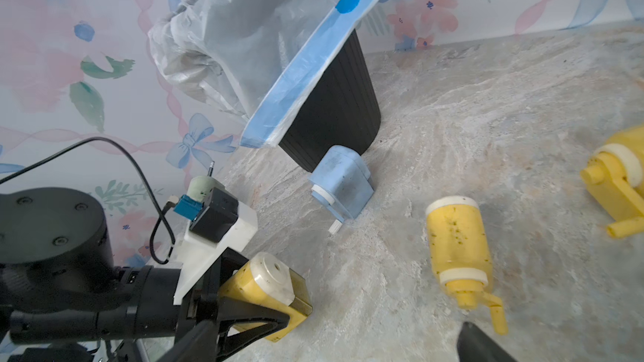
left/right shift for the yellow sharpener at (276,274) (cm):
left by 7
